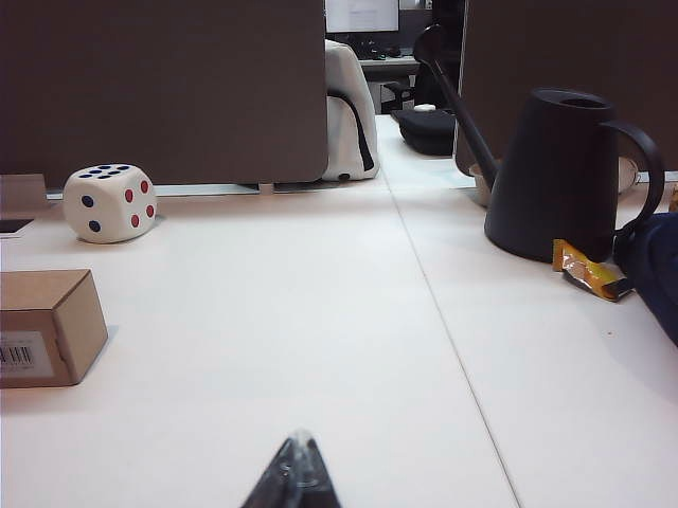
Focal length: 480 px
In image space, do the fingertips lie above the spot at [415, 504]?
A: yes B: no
A
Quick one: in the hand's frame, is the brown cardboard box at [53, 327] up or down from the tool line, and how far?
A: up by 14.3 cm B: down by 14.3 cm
B
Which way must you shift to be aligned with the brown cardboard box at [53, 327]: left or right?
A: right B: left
B
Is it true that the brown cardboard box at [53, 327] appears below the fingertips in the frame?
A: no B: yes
A
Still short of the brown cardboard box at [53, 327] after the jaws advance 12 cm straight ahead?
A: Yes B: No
A
